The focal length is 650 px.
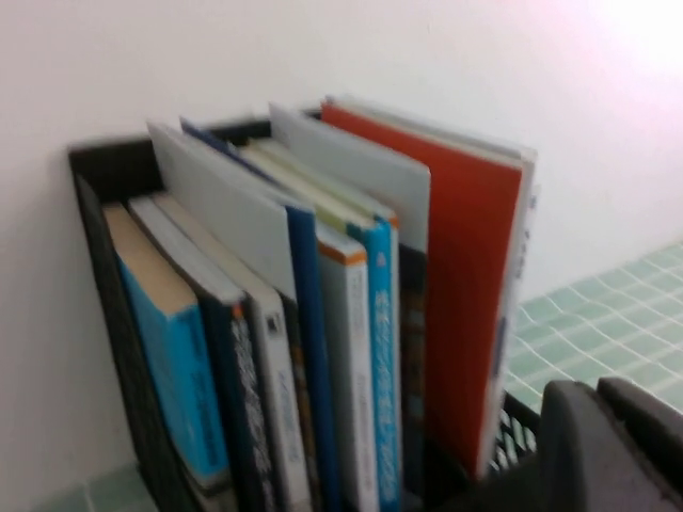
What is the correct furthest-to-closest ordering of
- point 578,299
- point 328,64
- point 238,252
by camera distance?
point 578,299 → point 328,64 → point 238,252

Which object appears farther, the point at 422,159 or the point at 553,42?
the point at 553,42

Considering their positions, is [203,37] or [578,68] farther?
[578,68]

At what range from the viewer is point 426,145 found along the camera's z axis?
0.43 meters

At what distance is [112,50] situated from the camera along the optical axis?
0.47 meters

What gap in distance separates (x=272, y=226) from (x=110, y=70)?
225 millimetres

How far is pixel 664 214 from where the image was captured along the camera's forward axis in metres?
0.99

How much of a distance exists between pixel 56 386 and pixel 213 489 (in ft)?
0.65

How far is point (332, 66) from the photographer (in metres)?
0.57

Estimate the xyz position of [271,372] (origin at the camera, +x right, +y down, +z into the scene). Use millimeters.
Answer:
(-40, 62, 362)

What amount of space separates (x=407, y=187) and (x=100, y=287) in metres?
0.28

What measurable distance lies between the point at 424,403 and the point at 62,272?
30.0 centimetres

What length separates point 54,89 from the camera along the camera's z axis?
45.8cm

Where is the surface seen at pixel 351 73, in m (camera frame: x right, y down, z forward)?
(0.007, -0.169, 0.583)

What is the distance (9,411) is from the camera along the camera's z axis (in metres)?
0.53

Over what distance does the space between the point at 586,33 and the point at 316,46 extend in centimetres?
35.8

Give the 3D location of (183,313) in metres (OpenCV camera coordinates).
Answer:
(-0.089, 0.029, 0.360)

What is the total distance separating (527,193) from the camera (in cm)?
39.8

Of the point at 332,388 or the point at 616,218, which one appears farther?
the point at 616,218

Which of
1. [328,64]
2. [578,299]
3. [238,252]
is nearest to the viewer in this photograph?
[238,252]

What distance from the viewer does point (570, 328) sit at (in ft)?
2.71

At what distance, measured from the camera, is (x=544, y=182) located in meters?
0.80

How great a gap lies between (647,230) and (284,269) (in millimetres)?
802
